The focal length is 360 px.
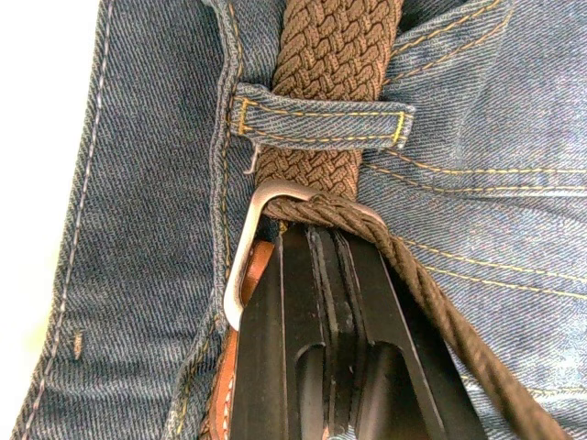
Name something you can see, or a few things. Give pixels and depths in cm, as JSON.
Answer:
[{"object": "silver buckle", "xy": [248, 239], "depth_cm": 9.0}]

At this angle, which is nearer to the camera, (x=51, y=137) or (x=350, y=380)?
(x=350, y=380)

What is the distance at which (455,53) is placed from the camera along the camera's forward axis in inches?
3.81

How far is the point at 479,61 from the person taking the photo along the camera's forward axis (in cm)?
10.1

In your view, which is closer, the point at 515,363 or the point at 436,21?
the point at 436,21

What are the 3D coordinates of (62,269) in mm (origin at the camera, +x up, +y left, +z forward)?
(-15, 64, 98)

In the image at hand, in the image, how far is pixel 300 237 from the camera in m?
0.08

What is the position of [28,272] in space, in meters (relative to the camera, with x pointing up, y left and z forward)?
(-0.016, 0.077, 0.102)

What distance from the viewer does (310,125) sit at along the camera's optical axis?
0.09m

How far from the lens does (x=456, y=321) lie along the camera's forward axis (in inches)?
2.41

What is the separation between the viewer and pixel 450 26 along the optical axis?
0.09m

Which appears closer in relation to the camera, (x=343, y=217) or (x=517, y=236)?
(x=343, y=217)

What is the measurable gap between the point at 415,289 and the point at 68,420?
0.333ft

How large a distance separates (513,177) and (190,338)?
11.3cm

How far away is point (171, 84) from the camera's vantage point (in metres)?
0.10

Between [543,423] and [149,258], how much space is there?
3.69 inches

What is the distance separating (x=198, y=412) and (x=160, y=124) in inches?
3.24

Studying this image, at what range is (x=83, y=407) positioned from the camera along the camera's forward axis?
0.10 metres
